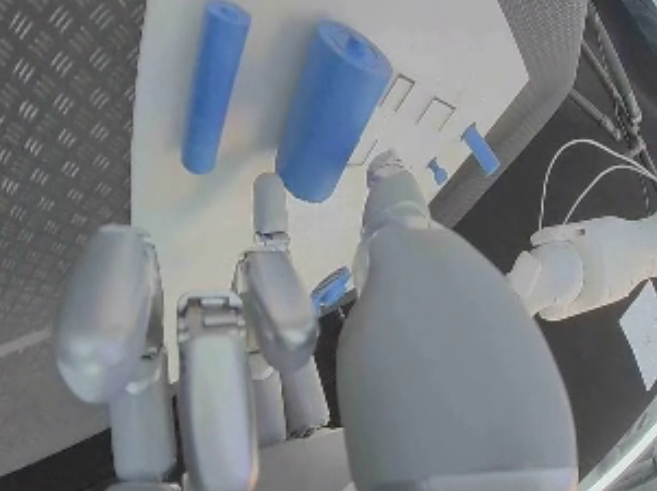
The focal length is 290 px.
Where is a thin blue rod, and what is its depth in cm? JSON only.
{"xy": [214, 86], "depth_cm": 7.9}
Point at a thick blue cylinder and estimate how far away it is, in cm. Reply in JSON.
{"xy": [337, 110], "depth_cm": 10.5}
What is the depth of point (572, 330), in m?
0.860
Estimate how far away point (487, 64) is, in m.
0.205
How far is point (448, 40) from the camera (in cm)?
15.5
